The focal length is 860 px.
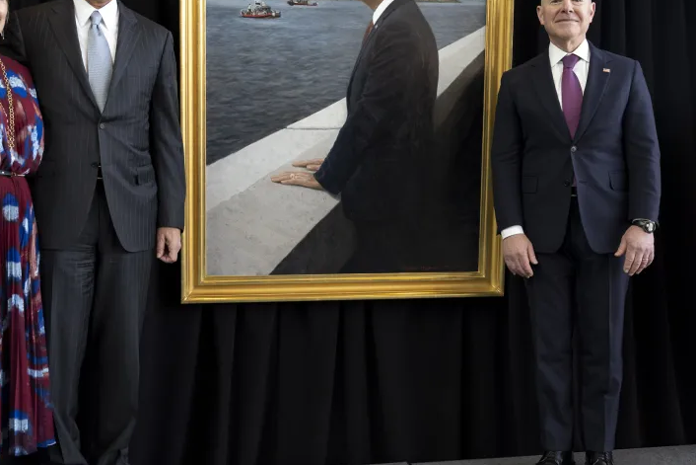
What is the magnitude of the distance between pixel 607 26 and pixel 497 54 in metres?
0.50

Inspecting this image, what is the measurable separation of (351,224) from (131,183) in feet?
2.76

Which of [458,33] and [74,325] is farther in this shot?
[458,33]

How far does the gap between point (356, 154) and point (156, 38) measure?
816 mm

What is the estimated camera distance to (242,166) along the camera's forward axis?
3.00 meters

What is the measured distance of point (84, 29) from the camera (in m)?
2.58

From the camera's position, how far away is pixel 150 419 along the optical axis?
9.95 ft

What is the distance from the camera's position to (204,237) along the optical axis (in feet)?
9.79

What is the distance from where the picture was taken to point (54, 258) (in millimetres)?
2526

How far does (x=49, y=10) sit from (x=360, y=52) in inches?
41.8

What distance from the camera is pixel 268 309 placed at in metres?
3.09

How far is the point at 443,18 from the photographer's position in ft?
10.1

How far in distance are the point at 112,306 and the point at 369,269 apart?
93 centimetres

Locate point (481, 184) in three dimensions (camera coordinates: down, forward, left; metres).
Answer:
(-0.18, 3.16, -0.49)

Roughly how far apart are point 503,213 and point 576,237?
0.80 ft

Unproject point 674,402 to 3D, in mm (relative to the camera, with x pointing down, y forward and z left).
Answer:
(639, 3335, -1239)

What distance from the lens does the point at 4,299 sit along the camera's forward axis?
2.37 meters

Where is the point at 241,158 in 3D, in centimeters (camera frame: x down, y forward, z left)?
(-26, 299, 37)

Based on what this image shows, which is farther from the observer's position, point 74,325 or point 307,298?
point 307,298

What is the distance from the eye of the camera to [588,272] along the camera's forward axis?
9.30 feet
